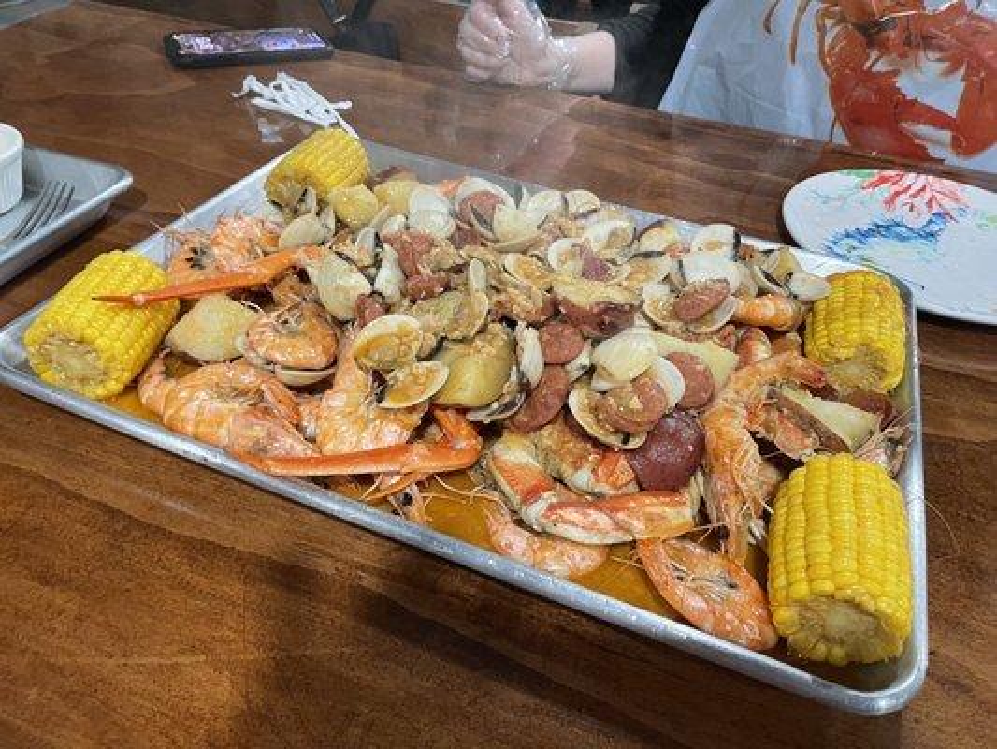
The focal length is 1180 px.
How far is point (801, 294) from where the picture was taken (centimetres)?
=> 61.4 cm.
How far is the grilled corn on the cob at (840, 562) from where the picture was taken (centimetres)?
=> 47.9 cm.
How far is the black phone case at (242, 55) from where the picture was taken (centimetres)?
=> 90.4 cm.
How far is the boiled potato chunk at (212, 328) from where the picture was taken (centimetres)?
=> 58.7 cm.
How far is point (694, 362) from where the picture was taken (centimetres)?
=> 55.7 cm.
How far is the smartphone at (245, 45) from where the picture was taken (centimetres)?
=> 91.0 cm.
